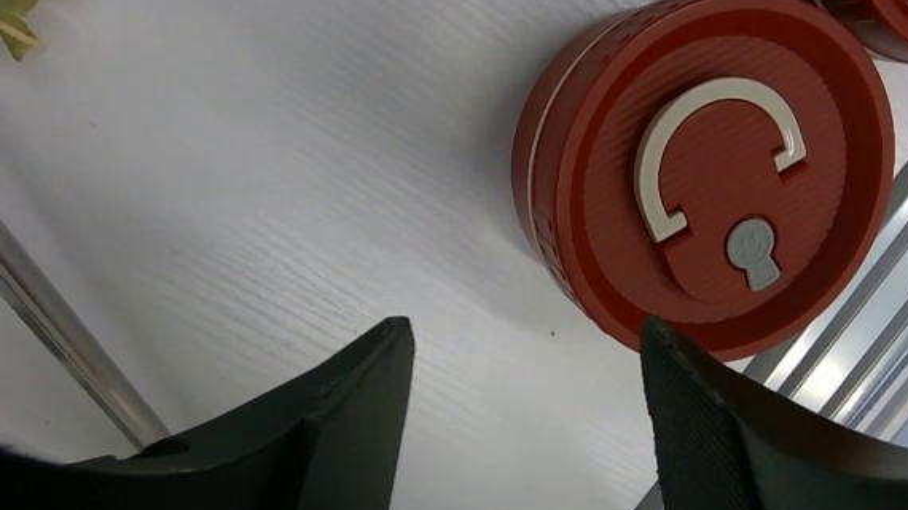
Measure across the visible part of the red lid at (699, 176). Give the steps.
Actual size ~ 12.2 cm
Edges: (513, 176), (891, 176)
Size in the image = 891 - 513 = 378 px
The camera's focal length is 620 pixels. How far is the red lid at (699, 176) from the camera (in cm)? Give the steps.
Distance = focal length * actual size / size in the image = 620 * 12.2 / 378 = 20.0 cm
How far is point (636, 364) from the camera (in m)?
0.274
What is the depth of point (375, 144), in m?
0.220
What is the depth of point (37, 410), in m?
0.220
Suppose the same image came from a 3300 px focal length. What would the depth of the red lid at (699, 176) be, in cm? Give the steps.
Distance = focal length * actual size / size in the image = 3300 * 12.2 / 378 = 106.5 cm
